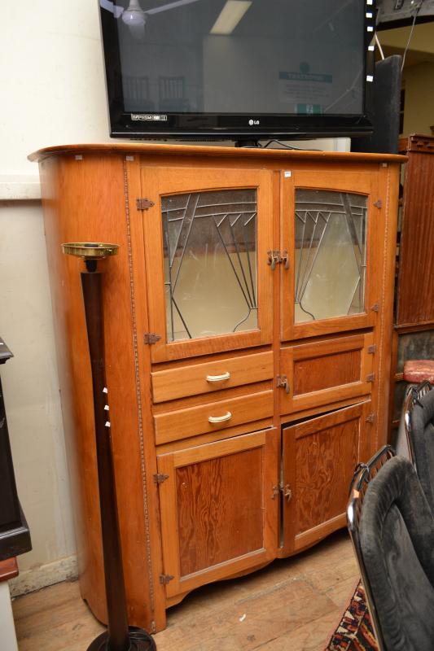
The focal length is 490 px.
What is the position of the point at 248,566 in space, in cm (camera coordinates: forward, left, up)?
(185, -12, -91)

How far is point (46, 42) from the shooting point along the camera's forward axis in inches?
66.0

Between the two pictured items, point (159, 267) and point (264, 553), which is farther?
point (264, 553)

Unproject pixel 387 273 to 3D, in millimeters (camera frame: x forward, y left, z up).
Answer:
(1980, -691, 212)

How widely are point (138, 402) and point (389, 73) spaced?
1623mm

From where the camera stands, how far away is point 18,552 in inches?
46.9

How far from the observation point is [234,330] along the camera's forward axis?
1.72m

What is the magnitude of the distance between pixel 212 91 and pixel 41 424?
1.37m

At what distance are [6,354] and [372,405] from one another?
58.7 inches

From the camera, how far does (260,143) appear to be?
83.0 inches

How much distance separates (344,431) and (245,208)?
100 centimetres

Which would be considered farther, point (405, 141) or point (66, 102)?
point (405, 141)

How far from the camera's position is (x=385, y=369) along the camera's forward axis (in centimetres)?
205

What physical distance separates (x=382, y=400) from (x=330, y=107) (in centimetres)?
120

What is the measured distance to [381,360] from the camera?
2.04 m

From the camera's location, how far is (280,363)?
1794 mm

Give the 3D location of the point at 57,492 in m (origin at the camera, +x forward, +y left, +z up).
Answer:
(1.94, 0.63, -0.66)

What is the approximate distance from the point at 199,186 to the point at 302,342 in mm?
684

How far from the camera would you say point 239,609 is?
1.81 m

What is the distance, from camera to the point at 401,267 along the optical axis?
7.24 feet
